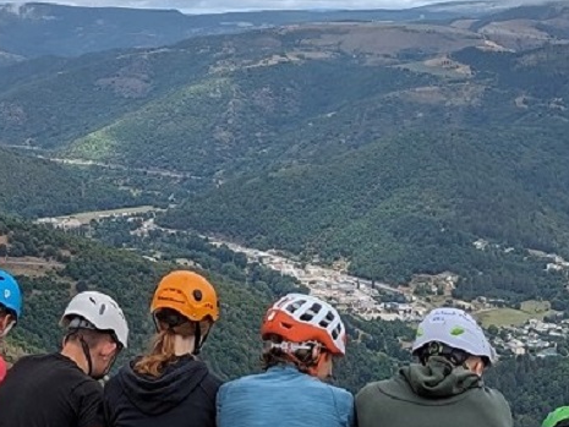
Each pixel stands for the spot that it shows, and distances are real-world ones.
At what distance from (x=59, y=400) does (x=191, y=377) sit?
1.26 metres

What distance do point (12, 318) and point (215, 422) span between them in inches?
100

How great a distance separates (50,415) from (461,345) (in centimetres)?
352

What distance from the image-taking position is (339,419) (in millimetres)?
6980

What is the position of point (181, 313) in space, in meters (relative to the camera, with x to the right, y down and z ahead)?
(-0.87, 0.85, 7.26)

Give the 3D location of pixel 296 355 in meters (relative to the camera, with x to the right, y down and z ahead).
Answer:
(0.08, 1.20, 7.42)

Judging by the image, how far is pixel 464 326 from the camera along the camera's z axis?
7534 millimetres

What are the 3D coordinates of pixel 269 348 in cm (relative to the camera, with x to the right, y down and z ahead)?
(-14, 115, 744)

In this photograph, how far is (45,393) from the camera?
7.48m

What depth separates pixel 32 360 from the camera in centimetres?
774

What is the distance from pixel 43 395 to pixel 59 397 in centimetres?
14

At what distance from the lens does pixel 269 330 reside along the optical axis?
7301 millimetres

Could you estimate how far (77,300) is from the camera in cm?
798

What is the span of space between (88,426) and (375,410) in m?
2.51

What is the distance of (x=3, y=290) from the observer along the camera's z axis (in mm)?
8076

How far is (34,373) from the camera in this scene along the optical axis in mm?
7595

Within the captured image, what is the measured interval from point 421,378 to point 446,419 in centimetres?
33

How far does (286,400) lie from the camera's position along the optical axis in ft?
22.9
